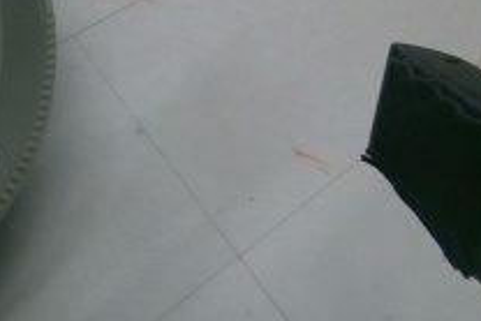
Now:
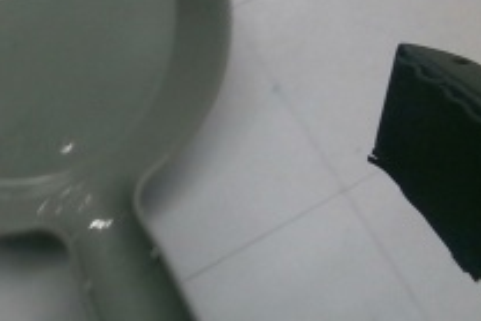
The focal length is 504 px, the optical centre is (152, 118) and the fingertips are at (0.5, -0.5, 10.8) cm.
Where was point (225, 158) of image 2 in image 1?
[76, 233]
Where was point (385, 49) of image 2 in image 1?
[274, 65]
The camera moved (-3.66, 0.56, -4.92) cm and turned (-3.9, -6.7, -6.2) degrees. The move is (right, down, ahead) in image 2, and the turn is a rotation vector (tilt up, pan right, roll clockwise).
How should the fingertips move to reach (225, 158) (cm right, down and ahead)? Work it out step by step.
Match in image 1: (76, 233)
Lens distortion: small
With the camera's turn undone = (76, 233) rotated by (3.9, 6.7, 6.2) degrees = (126, 191)
Parallax in x = 126 - 225 = -99 px
Pixels from centre = 126 - 152 = -26 px
Depth = (focal length * move right - pixels from centre * move ahead) / parallax = (504 * (-3.66) - (-26) * (-4.92)) / (-99) = (-1844.64 - 127.92) / (-99) = -1972.56 / (-99) = 19.9 cm
Right of the camera = (x - centre x) * depth / focal length = (225 - 152) * 19.9 / 504 = 2.9 cm
Down from the camera = (y - centre y) * depth / focal length = (158 - 118) * 19.9 / 504 = 1.6 cm
From the fingertips = (right, down, depth) - fingertips = (2.9, 1.6, 19.9) - (0.5, -0.5, 10.8) = (2.4, 2.1, 9.1) cm
Between the fingers? no
